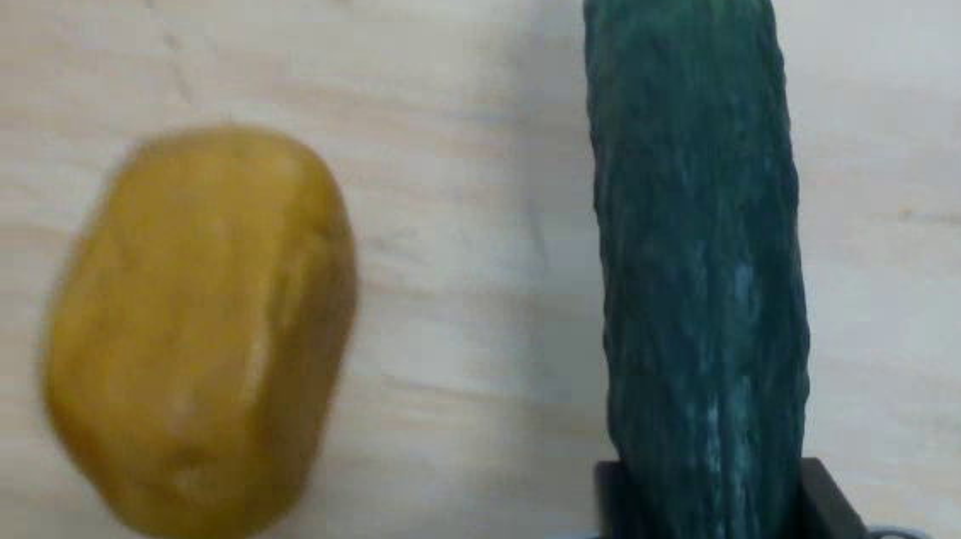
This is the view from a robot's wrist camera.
* **longest extent of the yellow-brown potato:** 3.3 in.
* **the long dark green cucumber near x=696, y=301 / the wooden cutting board near x=460, y=437 distance:** 3.2 in.
